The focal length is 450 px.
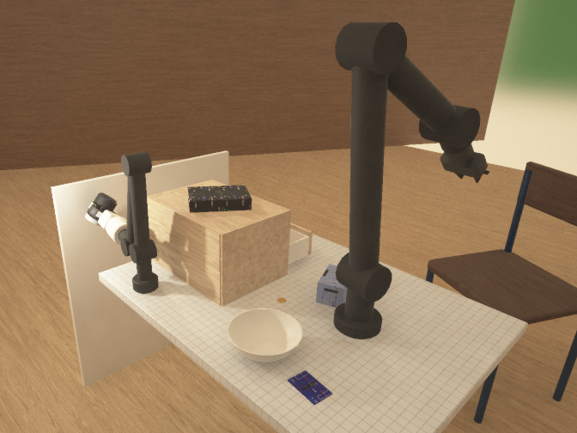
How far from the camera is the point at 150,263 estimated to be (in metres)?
1.245

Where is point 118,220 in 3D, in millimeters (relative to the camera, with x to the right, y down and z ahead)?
(-520, 12, 1350)

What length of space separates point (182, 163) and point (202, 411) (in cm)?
94.2

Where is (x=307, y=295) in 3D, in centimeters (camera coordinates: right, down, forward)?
(5.4, 22.6, 129.5)

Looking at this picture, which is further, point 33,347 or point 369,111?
point 33,347

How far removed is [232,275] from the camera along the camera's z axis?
1.210 m

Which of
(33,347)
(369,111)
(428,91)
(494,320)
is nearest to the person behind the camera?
(369,111)

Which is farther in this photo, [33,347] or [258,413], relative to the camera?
[33,347]

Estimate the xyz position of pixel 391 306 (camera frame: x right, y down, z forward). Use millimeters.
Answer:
(283, 248, 1274)

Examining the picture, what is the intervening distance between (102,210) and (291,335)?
73.8 centimetres

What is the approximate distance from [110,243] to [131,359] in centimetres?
55.5

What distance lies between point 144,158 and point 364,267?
604 millimetres

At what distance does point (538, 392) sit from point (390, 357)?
3.863 feet

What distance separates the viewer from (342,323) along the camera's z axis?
113.2cm

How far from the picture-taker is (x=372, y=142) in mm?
935

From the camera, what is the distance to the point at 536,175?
1.848 m

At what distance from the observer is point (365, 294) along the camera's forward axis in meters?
1.069

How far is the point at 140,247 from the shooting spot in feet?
3.956

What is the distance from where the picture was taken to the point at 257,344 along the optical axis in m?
1.075

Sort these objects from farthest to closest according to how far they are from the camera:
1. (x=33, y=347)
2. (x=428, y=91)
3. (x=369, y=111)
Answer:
1. (x=33, y=347)
2. (x=428, y=91)
3. (x=369, y=111)

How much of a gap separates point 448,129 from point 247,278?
63.7 cm

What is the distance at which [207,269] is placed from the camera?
3.996ft
